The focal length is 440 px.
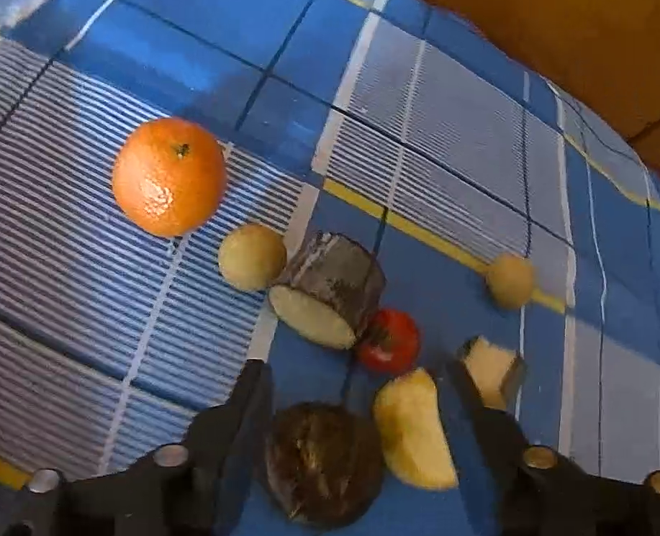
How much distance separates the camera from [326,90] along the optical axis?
0.220 m

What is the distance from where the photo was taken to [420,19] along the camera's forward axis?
284 millimetres

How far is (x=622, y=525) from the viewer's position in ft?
0.194

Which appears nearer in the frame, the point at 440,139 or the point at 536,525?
the point at 536,525

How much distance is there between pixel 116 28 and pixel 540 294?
0.270m

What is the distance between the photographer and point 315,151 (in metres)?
0.202

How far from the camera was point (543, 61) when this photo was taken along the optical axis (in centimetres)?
35.0

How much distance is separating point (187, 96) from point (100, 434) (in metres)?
0.144

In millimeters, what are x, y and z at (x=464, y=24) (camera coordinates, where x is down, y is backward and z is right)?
(-199, -311, 108)

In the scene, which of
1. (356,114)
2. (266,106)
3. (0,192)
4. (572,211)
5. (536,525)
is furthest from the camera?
(572,211)

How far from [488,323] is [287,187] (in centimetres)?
11.9

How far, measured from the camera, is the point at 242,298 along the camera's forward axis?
165 mm

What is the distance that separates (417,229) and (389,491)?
122 millimetres

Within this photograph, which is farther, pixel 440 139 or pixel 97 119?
pixel 440 139

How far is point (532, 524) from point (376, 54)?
0.845ft

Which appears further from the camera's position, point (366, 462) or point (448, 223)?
point (448, 223)

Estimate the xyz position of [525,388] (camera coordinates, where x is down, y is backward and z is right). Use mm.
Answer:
(64, -209, 101)

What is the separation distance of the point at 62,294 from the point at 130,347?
31 millimetres

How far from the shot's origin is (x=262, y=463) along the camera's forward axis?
0.132 meters

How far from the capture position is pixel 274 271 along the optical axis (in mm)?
155

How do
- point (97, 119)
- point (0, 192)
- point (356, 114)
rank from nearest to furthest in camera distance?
1. point (0, 192)
2. point (97, 119)
3. point (356, 114)

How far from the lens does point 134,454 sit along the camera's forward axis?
0.127 meters

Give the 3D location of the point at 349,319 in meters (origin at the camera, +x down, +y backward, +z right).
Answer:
(0.017, -0.146, 0.006)
